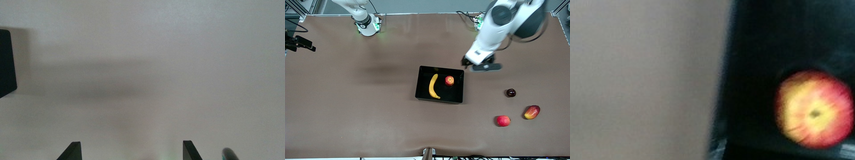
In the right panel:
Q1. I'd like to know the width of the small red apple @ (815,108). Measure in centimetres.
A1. 7

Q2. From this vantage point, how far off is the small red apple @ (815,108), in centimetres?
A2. 42

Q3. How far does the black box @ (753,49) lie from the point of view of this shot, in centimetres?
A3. 48

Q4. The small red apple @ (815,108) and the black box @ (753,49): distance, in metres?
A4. 0.10

